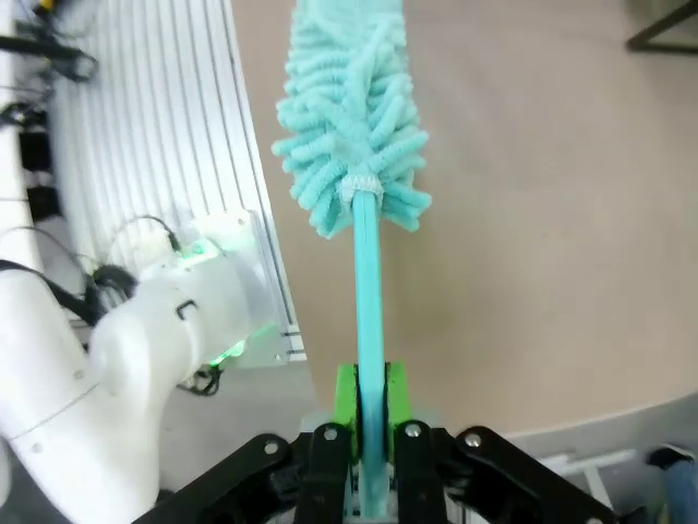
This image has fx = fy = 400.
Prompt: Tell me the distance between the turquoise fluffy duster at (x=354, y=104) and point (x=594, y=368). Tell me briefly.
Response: ~348 mm

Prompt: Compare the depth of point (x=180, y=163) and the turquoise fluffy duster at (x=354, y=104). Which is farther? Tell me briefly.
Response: It's point (x=180, y=163).

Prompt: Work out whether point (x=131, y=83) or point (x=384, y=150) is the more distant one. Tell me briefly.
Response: Point (x=131, y=83) is more distant.

